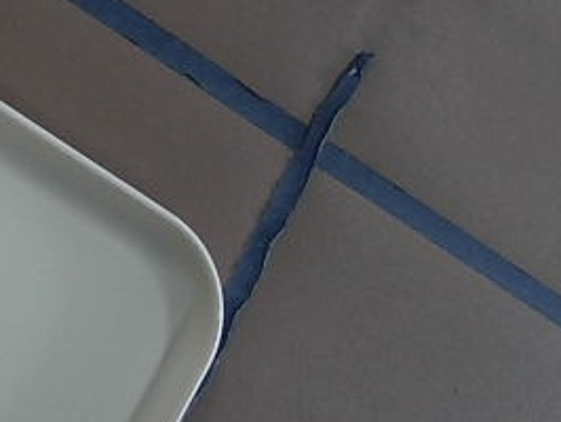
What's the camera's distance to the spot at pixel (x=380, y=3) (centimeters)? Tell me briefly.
The range from the camera to the spot at pixel (x=380, y=3) is 35.3cm.
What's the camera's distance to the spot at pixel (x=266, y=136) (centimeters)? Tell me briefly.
The range from the camera to the spot at pixel (x=266, y=136) is 33.0cm.
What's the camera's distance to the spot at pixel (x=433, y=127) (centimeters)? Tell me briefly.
The range from the camera to the spot at pixel (x=433, y=127) is 36.0cm.
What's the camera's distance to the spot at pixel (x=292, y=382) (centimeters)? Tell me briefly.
The range from the camera to the spot at pixel (x=292, y=382) is 32.9cm.
